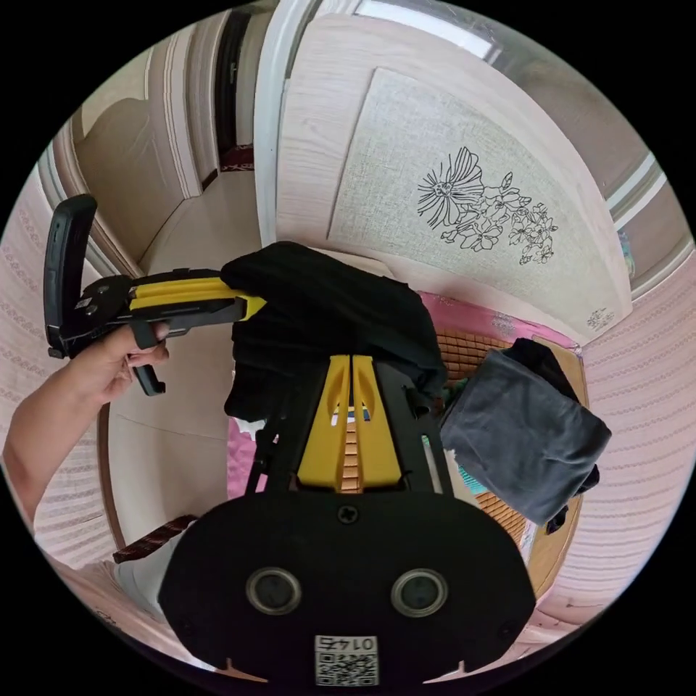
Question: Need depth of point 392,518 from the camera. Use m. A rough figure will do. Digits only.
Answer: 0.04

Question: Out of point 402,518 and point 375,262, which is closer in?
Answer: point 402,518

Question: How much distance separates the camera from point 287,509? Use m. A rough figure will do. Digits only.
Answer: 0.04

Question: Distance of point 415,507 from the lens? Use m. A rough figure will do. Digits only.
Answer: 0.04

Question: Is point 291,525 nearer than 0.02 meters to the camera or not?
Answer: no

